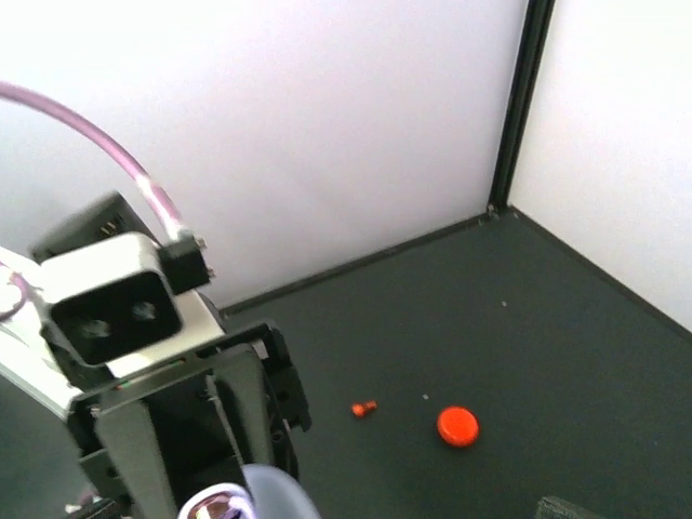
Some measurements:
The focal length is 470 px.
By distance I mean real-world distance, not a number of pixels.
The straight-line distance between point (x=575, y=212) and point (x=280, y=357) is 31.4 in.
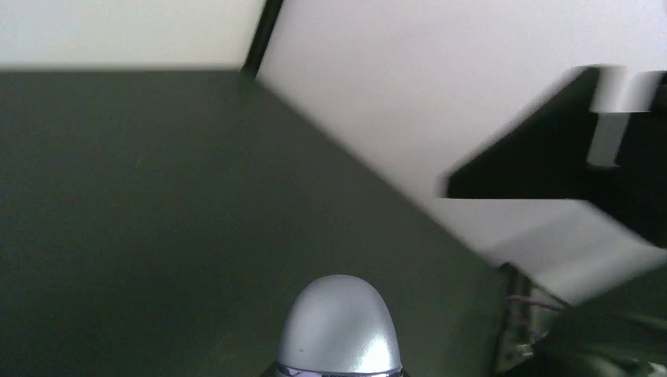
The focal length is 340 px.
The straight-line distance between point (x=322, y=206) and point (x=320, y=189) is 1.6 in.
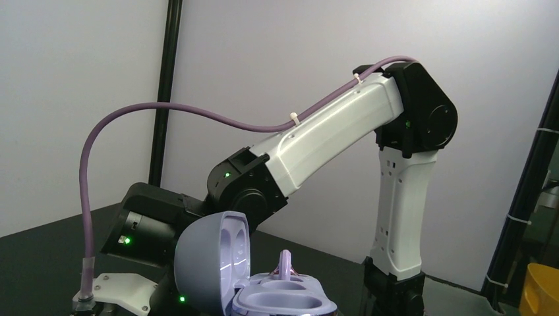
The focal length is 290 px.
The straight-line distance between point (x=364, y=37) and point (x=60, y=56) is 28.5 in.
